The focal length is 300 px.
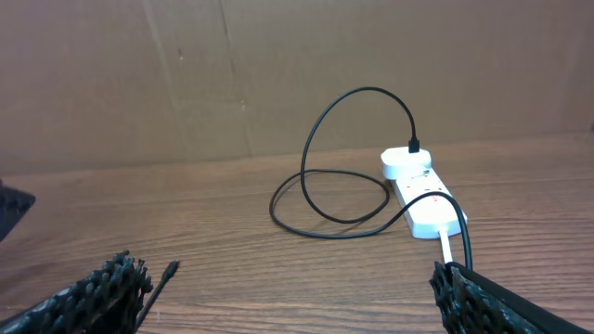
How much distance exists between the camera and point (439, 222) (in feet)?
1.155

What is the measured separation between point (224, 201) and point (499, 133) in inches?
21.34

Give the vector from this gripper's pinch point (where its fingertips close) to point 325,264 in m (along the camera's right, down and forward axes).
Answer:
(0.036, 0.079, 0.250)

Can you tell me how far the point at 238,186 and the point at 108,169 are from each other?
371 mm

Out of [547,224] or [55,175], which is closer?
[547,224]

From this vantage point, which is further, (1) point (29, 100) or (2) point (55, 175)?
(2) point (55, 175)

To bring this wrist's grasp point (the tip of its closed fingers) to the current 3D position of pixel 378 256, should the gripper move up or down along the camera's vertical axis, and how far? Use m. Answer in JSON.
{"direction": "down", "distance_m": 0.070}

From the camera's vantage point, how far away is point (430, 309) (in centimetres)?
27.8

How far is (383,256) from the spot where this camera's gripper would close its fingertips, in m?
0.279

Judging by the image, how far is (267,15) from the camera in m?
0.535

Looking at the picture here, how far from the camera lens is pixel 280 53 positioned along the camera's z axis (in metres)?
0.562

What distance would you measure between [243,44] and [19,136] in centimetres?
59.3

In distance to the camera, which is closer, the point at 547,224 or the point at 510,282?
the point at 510,282

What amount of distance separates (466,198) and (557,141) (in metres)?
0.277

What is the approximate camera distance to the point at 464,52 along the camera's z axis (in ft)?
1.739

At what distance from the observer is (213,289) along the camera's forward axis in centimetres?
33.4

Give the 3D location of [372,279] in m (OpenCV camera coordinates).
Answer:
(0.083, 0.120, 0.317)

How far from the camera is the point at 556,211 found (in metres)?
0.376

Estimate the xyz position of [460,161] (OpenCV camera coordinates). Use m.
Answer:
(0.289, -0.007, 0.520)

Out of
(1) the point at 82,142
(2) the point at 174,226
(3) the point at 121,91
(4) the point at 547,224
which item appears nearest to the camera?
(4) the point at 547,224

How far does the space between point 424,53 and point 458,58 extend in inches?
2.39

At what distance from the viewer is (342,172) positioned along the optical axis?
54.2 centimetres

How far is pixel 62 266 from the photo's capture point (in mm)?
401

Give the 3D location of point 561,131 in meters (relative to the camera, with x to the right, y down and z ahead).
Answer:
(0.516, -0.066, 0.574)

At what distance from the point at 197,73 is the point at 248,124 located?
141 millimetres

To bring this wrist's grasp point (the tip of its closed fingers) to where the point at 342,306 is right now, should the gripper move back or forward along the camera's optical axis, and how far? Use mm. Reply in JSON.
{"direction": "forward", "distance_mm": 198}

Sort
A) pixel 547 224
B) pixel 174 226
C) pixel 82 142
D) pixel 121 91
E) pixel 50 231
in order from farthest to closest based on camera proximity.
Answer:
1. pixel 82 142
2. pixel 121 91
3. pixel 50 231
4. pixel 174 226
5. pixel 547 224
